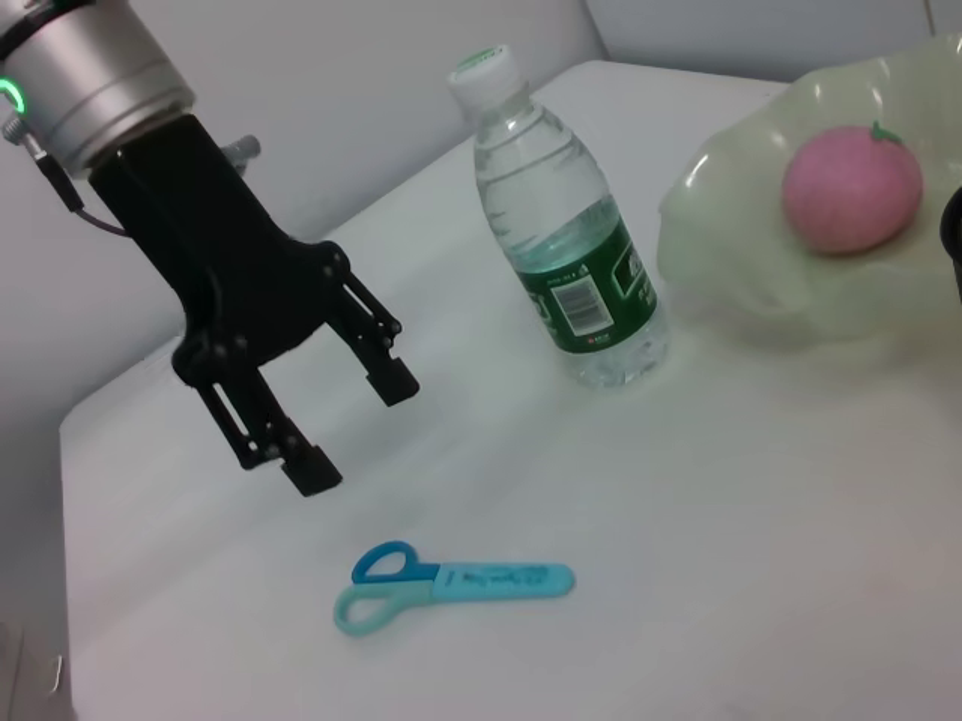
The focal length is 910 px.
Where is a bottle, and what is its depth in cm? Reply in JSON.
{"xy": [549, 206], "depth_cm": 41.9}
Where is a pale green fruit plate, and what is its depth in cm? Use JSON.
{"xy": [729, 248], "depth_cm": 48.7}
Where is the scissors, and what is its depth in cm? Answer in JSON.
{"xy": [423, 585], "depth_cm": 41.7}
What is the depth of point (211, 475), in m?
0.60
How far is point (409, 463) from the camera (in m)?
0.51
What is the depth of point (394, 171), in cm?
87.8
